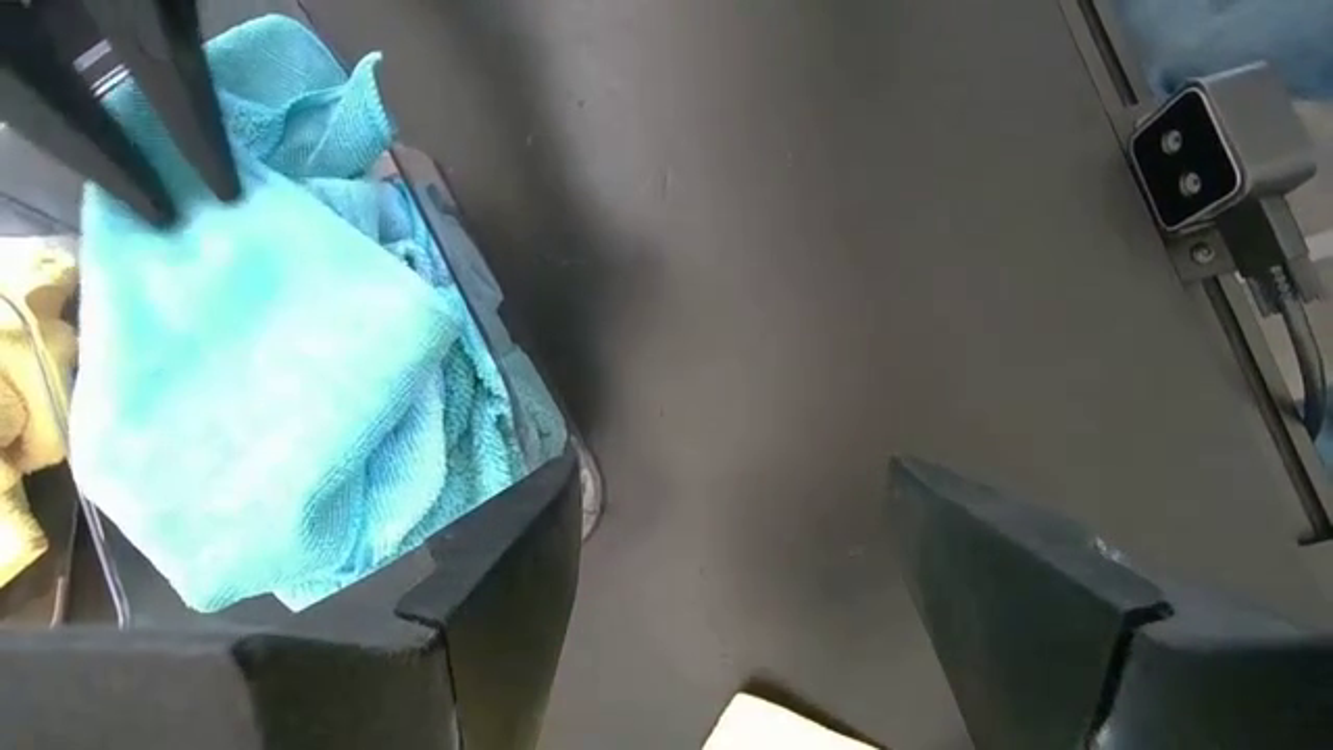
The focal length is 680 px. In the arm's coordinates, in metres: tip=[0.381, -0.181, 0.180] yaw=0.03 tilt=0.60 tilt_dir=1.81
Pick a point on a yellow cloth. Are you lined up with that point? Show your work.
Yellow cloth: at (38, 278)
Going straight down, the gripper lands at: (760, 525)
Error right in the picture ~ -0.359 m
Error up in the picture ~ 0.126 m
Picture right, in the arm's axes = (cos(yaw), sin(yaw)) = (cos(0.03), sin(0.03)) = (1.000, 0.030)
Picture up, in the arm's axes = (-sin(yaw), cos(yaw)) = (-0.030, 1.000)
Move = error right * picture right + error up * picture up = -0.359 * (1.000, 0.030) + 0.126 * (-0.030, 1.000) = (-0.363, 0.115) m
Goal = tip + move = (0.381, -0.181) + (-0.363, 0.115) = (0.018, -0.066) m
Length of the move = sqrt((-0.363)**2 + 0.115**2) = 0.381 m
Lined up (within 0.02 m)? 0.381 >= 0.02, so no
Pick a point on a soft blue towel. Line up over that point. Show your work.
Soft blue towel: at (294, 430)
Going straight down, the gripper lands at: (760, 525)
Error right in the picture ~ -0.136 m
Error up in the picture ~ 0.027 m
Picture right, in the arm's axes = (cos(yaw), sin(yaw)) = (cos(0.03), sin(0.03)) = (1.000, 0.030)
Picture up, in the arm's axes = (-sin(yaw), cos(yaw)) = (-0.030, 1.000)
Move = error right * picture right + error up * picture up = -0.136 * (1.000, 0.030) + 0.027 * (-0.030, 1.000) = (-0.137, 0.023) m
Goal = tip + move = (0.381, -0.181) + (-0.137, 0.023) = (0.244, -0.158) m
Length of the move = sqrt((-0.137)**2 + 0.023**2) = 0.139 m
Lined up already (within 0.02 m)? 0.139 >= 0.02, so no
